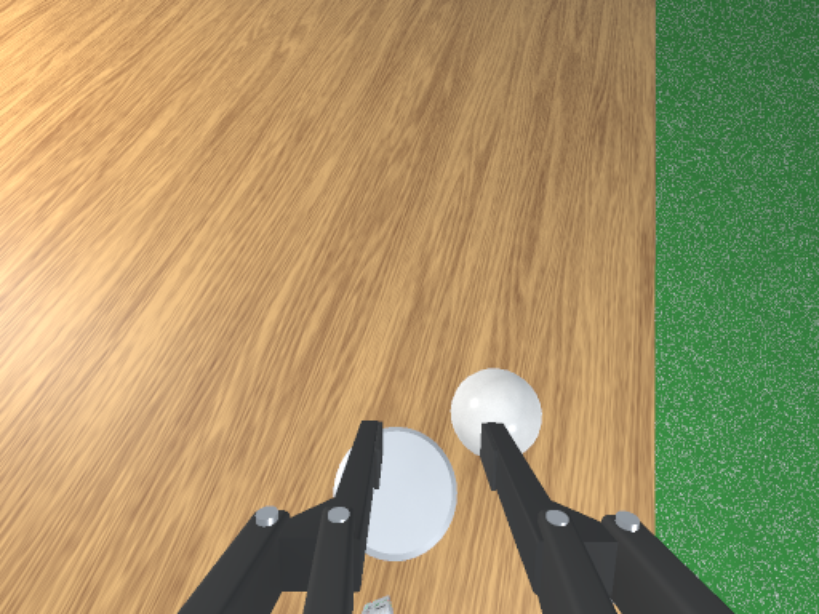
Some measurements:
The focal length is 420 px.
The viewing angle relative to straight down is 29 deg.
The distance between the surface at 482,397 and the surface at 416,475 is 2.8 inches.
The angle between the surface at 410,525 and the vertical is 90 deg.
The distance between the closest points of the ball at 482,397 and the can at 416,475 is 0.6 inches.
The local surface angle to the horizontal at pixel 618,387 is 0 deg.
